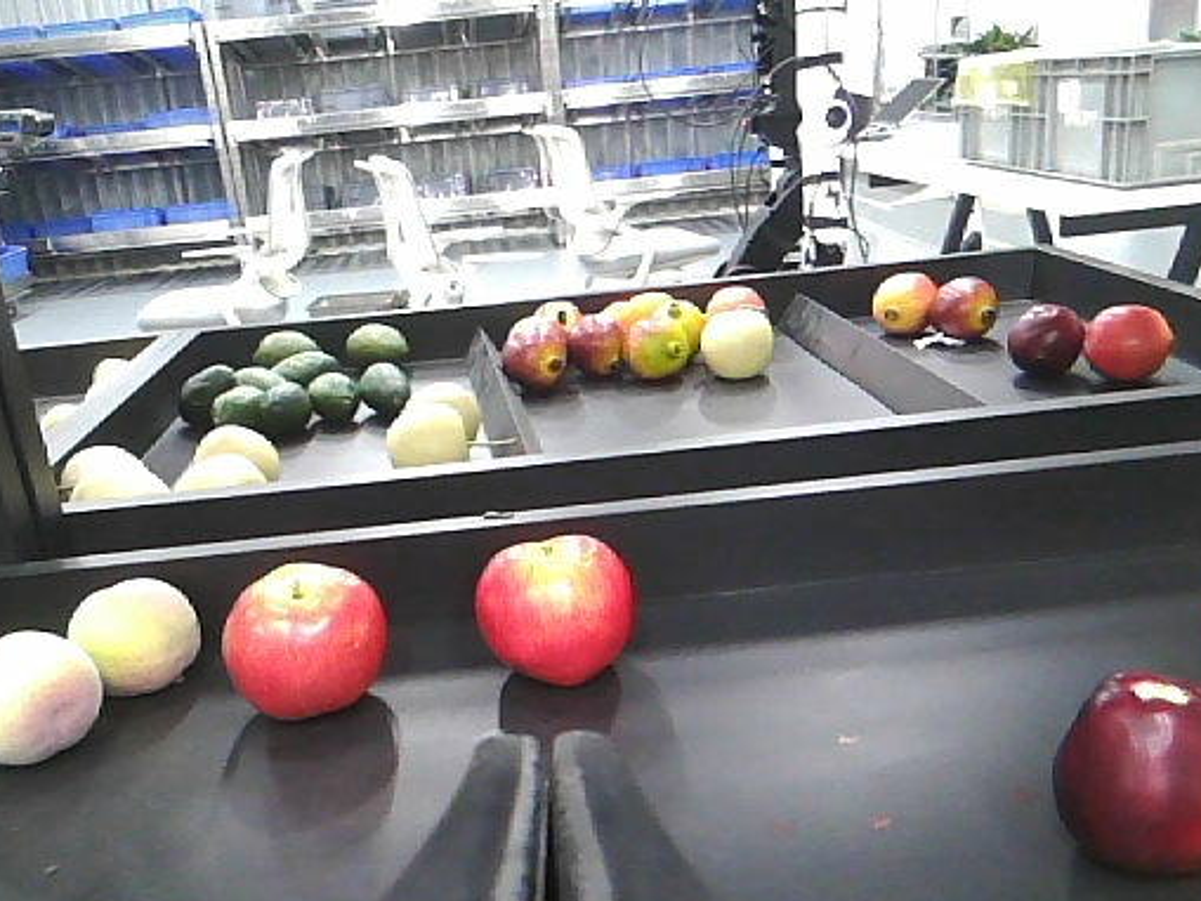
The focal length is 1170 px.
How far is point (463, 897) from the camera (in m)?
0.084
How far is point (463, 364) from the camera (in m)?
1.586
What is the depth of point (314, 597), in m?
0.705
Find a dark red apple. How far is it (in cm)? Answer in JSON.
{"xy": [1147, 777], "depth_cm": 49.1}
